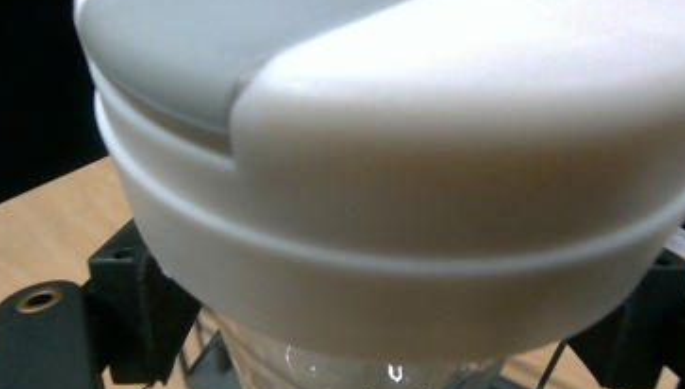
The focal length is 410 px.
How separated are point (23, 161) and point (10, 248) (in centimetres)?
32.7

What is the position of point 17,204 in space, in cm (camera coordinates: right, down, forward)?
(-33.9, 1.1, 40.9)

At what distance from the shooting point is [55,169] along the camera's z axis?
0.643 meters

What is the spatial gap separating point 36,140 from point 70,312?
0.710 m

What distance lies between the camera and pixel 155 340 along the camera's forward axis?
0.072 meters

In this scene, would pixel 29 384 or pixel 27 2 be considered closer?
pixel 29 384

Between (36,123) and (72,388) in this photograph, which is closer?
(72,388)

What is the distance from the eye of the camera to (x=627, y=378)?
76 mm

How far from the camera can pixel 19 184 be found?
1.999ft

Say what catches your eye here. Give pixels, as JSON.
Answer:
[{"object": "clear jar", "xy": [338, 378]}]

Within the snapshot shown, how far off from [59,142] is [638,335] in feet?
2.514

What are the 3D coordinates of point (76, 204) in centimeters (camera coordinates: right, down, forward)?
(-27.6, 1.1, 41.1)

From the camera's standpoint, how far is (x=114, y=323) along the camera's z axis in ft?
0.230

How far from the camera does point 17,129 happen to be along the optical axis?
588 millimetres

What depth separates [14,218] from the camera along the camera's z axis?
0.391 m

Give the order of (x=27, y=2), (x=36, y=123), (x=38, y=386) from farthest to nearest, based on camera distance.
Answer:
(x=36, y=123), (x=27, y=2), (x=38, y=386)

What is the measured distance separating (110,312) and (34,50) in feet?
2.251

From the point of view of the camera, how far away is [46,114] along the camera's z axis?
0.610 metres
